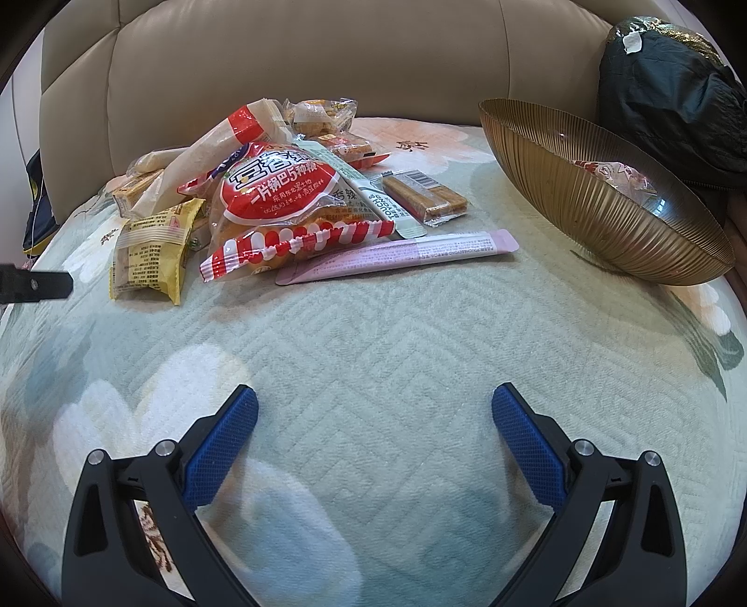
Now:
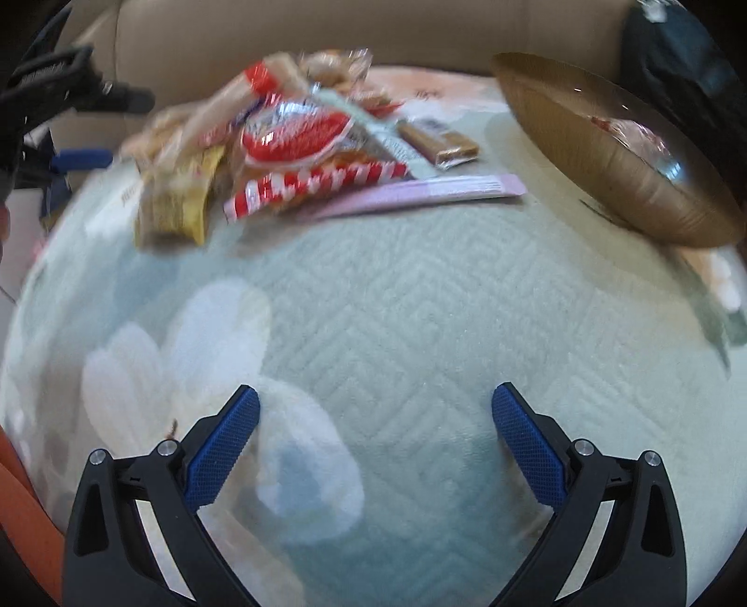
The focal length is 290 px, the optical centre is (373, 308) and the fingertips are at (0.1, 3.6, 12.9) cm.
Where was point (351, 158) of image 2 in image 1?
[336, 215]
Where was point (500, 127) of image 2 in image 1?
[486, 178]
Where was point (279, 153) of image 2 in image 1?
[260, 209]
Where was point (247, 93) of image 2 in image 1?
[229, 141]
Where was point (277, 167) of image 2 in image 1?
[257, 224]
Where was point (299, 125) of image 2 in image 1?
[282, 179]
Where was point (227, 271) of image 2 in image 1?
[203, 335]
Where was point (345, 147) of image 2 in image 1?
[330, 203]
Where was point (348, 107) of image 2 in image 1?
[333, 160]
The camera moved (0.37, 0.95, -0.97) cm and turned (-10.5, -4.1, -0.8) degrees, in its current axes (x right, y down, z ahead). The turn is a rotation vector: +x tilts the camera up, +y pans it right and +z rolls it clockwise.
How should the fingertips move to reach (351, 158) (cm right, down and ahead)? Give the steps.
Match in image 1: (336, 215)
Lens distortion: too large to triangulate
Depth by eye ≈ 16.0 cm
Right of the camera ≈ -1.4 cm
Down from the camera ≈ -9.2 cm
From the fingertips = (right, down, depth) − fingertips = (-1.4, -9.2, 16.0) − (0.1, 3.6, 12.9) = (-1.5, -12.8, 3.1) cm
Is that point where the fingertips would close? no
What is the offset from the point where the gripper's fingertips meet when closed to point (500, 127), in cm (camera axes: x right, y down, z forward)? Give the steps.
Match in image 1: (486, 178)
Lens distortion: too large to triangulate
Depth by eye ≈ 21.7 cm
Right of the camera ≈ 12.1 cm
Down from the camera ≈ -17.3 cm
From the fingertips = (right, down, depth) − fingertips = (12.1, -17.3, 21.7) − (0.1, 3.6, 12.9) = (12.0, -20.9, 8.8) cm
Is that point where the fingertips would close? no
